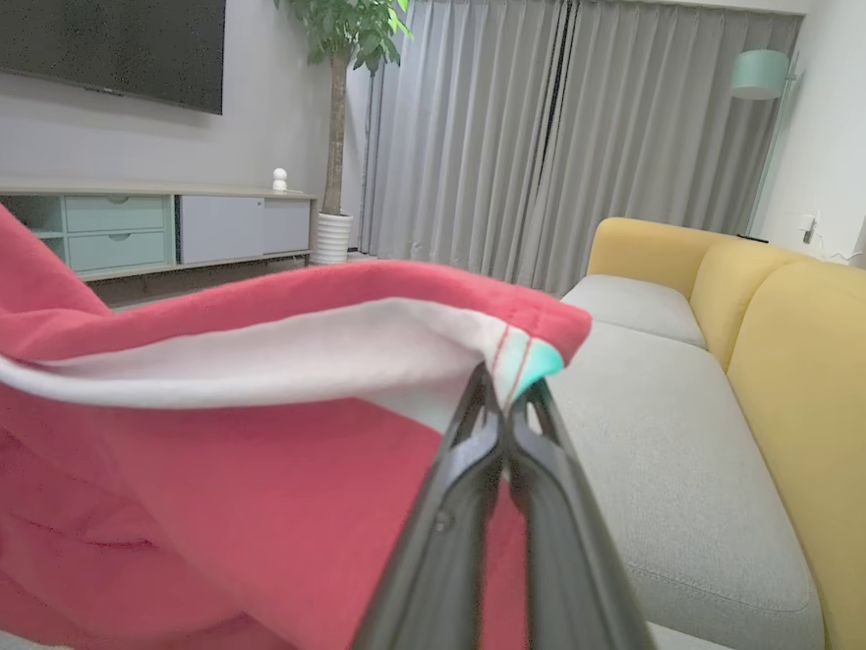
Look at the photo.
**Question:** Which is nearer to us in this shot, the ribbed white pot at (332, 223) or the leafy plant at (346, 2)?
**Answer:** the leafy plant

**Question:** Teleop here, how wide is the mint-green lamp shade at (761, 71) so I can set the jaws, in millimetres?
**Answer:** 281 millimetres

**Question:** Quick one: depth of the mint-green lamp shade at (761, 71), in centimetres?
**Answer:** 262.2 centimetres

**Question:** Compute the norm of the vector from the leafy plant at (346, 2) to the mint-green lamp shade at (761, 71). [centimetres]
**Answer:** 239.5 centimetres

